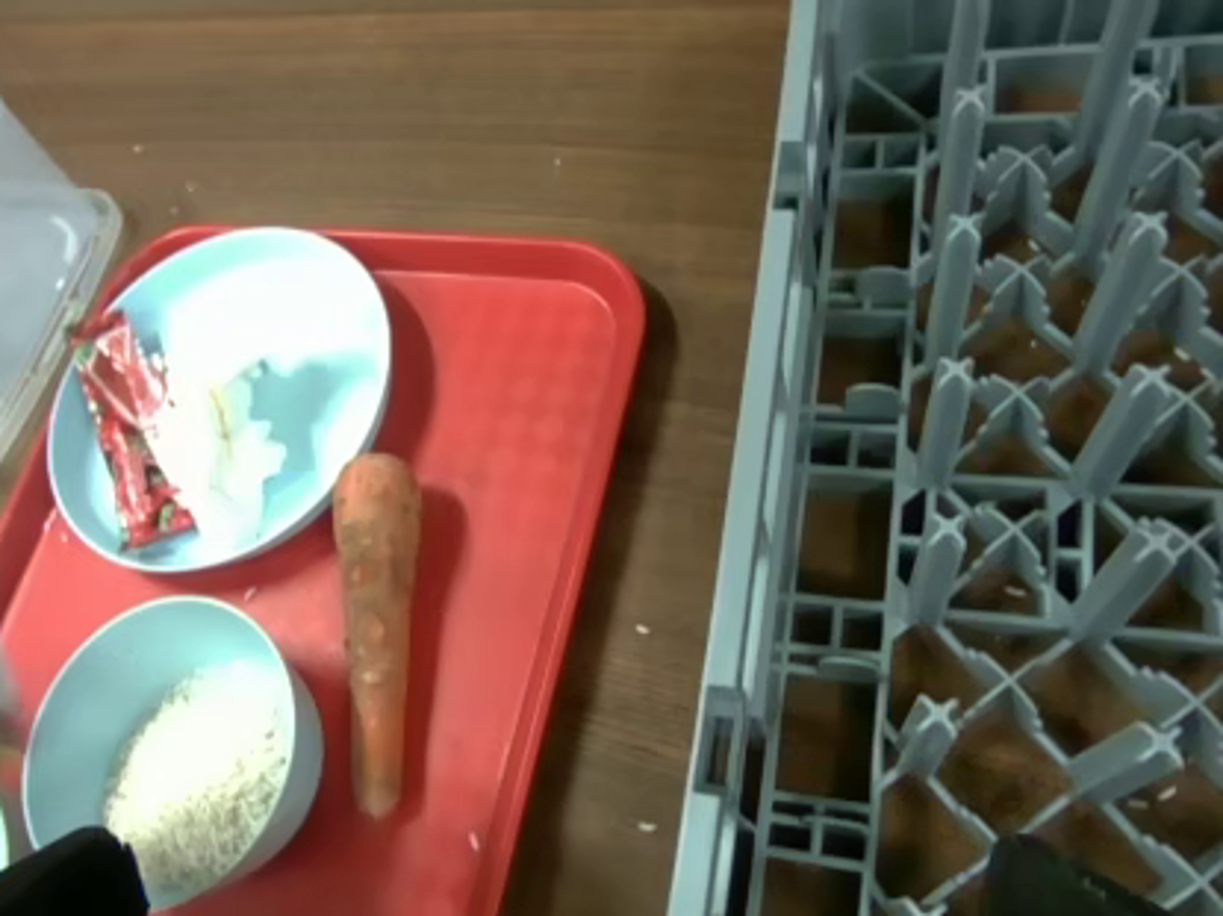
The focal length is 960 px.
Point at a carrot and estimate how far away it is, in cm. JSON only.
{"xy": [375, 490], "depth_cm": 38.8}
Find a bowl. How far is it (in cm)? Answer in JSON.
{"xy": [181, 634], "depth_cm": 38.9}
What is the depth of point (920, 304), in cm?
38.2
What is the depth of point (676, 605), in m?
0.38
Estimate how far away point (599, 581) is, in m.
0.39
